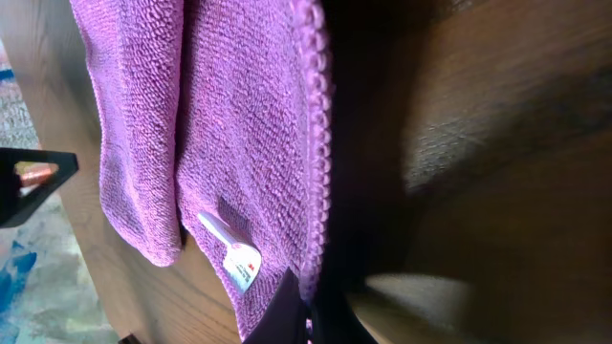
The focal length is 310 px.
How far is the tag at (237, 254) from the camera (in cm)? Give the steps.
Physical size ≈ 3.1 cm
Opposite edges: (215, 216), (253, 279)
Apparent size = √((253 - 215)² + (279 - 216)²) = 74 px
Depth = focal length · physical size / apparent size = 310 · 3.1 / 74 = 13.0 cm
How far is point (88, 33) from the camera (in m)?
0.172
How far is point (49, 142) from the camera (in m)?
0.585
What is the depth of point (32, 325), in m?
0.886
